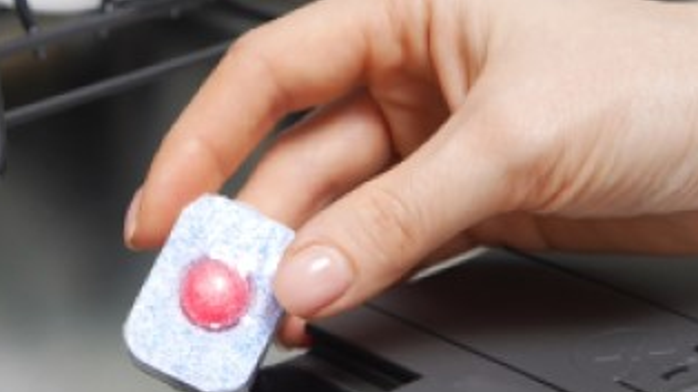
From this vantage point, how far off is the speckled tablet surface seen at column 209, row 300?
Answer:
20.8 in
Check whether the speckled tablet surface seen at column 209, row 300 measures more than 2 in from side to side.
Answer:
no
